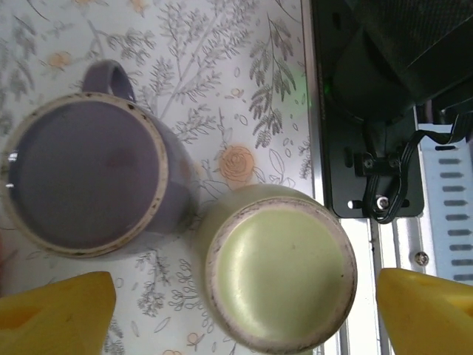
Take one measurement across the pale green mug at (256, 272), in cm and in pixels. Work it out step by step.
Real span ~ 5.8 cm
Edges: (203, 282), (354, 255)
Span in the image = sqrt((354 - 203)**2 + (282 - 255)**2) = 153 px
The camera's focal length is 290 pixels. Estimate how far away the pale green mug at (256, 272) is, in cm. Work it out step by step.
Distance from the camera = focal length * real span / span in the image = 290 * 5.8 / 153 = 11.0 cm
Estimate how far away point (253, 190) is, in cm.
12.9
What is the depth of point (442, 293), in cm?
7.1
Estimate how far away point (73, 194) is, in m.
0.124
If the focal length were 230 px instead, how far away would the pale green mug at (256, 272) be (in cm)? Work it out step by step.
Distance from the camera = focal length * real span / span in the image = 230 * 5.8 / 153 = 8.7 cm
